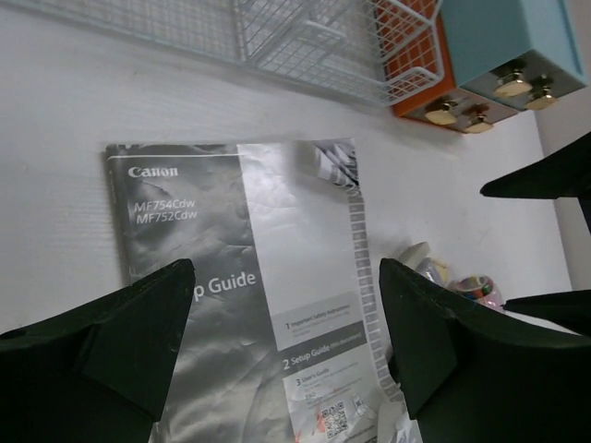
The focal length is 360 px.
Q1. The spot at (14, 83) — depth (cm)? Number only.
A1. 19.9

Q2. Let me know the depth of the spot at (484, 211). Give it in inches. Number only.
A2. 20.2

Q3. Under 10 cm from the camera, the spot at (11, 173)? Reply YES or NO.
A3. NO

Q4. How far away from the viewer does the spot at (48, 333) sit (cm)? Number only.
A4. 7.4

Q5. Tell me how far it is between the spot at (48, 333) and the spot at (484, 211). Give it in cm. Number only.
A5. 54.2

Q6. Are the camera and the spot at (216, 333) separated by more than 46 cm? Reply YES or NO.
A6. NO

